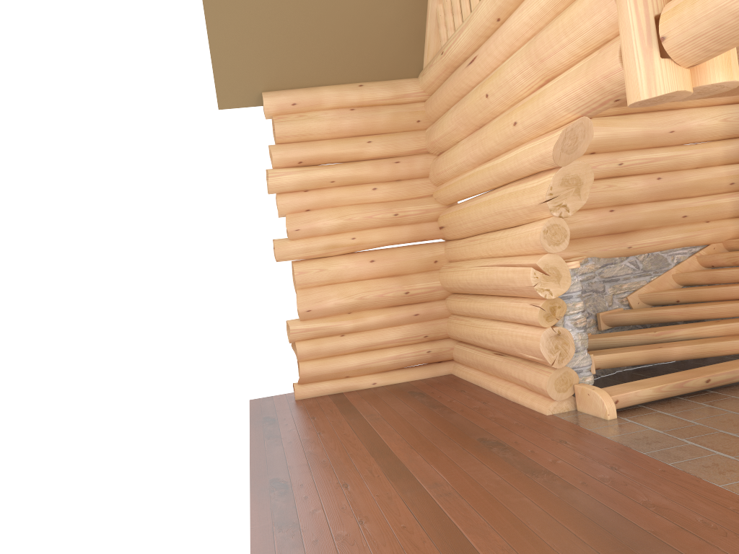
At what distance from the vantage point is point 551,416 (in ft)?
21.1

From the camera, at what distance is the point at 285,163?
29.6 feet

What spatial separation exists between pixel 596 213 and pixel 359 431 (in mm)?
3941

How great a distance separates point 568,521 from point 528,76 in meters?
3.99

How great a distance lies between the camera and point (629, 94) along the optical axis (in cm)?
435

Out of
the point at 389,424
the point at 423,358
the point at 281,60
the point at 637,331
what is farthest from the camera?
the point at 423,358

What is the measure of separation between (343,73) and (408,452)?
5.61 meters

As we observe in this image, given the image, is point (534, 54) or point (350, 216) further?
point (350, 216)

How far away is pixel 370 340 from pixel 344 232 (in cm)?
161

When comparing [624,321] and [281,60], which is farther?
[281,60]

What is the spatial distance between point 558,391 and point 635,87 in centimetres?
327

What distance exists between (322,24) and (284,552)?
6.86 meters

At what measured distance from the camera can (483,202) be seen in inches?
301

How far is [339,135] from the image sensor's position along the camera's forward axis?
9.20 metres

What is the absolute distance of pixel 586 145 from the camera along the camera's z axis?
572 centimetres

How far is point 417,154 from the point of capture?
9.42 m

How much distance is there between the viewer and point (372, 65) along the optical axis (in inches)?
360

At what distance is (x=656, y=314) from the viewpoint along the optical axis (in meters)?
7.62

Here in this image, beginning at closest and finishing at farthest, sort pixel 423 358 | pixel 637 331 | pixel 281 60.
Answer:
pixel 637 331
pixel 281 60
pixel 423 358

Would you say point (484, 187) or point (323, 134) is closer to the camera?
point (484, 187)

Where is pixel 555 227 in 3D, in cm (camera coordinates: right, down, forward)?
(183, -49, 632)

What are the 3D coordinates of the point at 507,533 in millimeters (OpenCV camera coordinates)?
(850, 1578, 3935)

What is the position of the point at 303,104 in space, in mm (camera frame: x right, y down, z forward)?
(-932, -2429, 9031)
